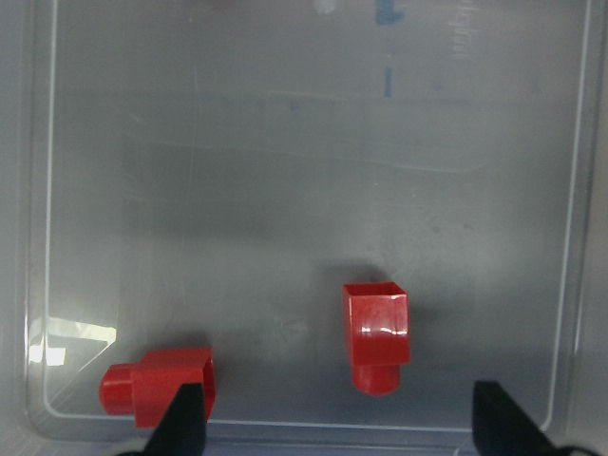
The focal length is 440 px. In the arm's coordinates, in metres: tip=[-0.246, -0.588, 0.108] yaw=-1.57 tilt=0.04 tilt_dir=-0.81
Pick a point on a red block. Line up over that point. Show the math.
Red block: pixel (376, 308)
Where the gripper would land: (322, 312)
Error right in the picture ≈ 0.026 m
Error up in the picture ≈ 0.011 m
Picture right, in the arm's axes = (cos(yaw), sin(yaw)) = (cos(-1.57), sin(-1.57)) = (0.001, -1.000)
Picture up, in the arm's axes = (-sin(yaw), cos(yaw)) = (1.000, 0.001)
Move = error right * picture right + error up * picture up = 0.026 * (0.001, -1.000) + 0.011 * (1.000, 0.001) = (0.011, -0.026) m
New position = tip + move = (-0.246, -0.588) + (0.011, -0.026) = (-0.235, -0.614) m
Distance to move = sqrt(0.011^2 + (-0.026)^2) = 0.028 m
Lined up to begin with (within 0.02 m)? 0.028 >= 0.02, so no
